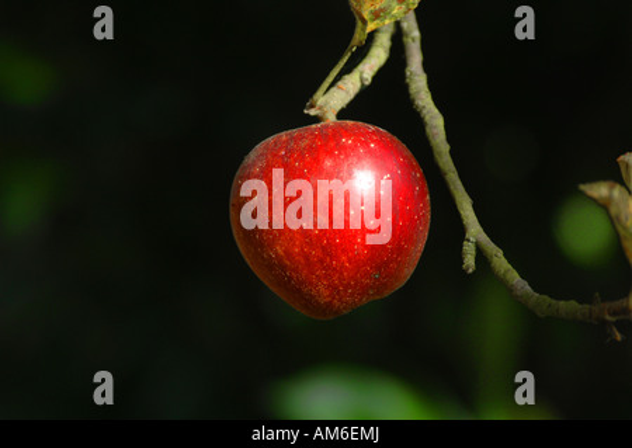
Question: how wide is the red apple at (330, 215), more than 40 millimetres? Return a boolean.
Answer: True

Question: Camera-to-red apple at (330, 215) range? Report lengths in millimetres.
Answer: 421

